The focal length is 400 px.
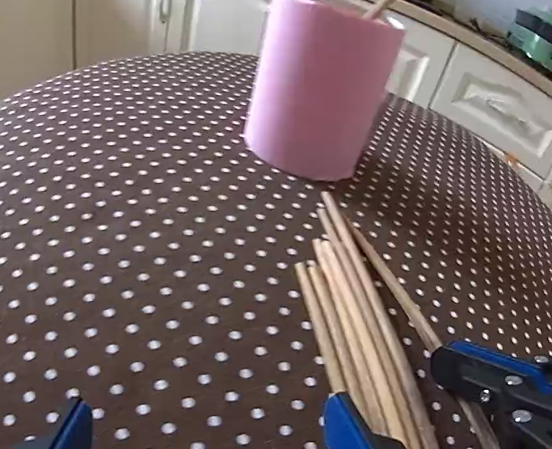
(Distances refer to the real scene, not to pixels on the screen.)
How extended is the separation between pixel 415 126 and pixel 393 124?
3.1 cm

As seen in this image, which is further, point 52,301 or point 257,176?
point 257,176

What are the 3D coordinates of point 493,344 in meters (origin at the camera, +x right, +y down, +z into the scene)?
(0.123, 0.059, 0.193)

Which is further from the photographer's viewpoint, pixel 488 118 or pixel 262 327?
pixel 488 118

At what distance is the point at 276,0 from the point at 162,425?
23.3 centimetres

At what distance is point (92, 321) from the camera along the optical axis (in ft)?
0.466

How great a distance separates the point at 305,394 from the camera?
0.472 ft

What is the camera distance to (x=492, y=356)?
14.2 cm

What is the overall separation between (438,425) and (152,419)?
4.65 inches

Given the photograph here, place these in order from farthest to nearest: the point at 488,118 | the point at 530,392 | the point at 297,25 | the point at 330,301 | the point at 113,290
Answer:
the point at 488,118 > the point at 297,25 > the point at 330,301 > the point at 113,290 > the point at 530,392

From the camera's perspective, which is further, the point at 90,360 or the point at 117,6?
the point at 117,6

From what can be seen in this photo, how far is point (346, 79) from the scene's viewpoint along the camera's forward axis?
226 mm

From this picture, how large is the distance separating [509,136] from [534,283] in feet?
3.065

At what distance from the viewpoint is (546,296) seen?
0.245 meters

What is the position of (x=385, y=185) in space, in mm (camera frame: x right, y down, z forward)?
(78, -29, 278)

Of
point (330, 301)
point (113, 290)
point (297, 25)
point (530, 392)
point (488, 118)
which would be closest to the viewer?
point (530, 392)

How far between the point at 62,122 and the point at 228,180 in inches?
4.91

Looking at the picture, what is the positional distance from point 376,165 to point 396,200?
0.136 feet

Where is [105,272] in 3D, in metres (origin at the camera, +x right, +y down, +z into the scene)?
(-0.073, 0.019, 0.161)

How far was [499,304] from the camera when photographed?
22.0 cm

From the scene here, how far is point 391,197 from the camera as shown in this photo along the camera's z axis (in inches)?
10.55

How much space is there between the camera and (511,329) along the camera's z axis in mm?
206

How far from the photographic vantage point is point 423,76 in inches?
39.68
